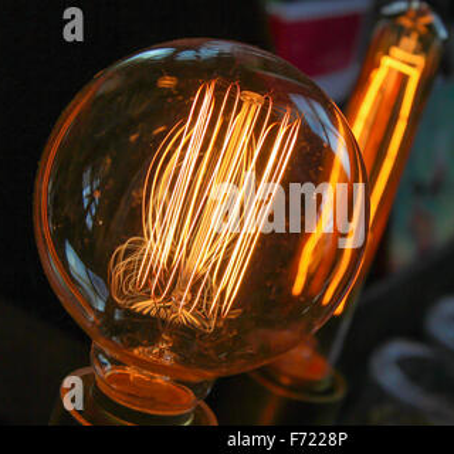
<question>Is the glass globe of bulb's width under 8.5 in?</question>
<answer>Yes.</answer>
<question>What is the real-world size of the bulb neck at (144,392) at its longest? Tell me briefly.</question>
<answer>My estimate is 1.4 in.</answer>
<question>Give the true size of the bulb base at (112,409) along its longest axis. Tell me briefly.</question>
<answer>About 1.8 in, I think.</answer>
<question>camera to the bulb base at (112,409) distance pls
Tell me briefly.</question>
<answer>It's 14.0 in away.</answer>
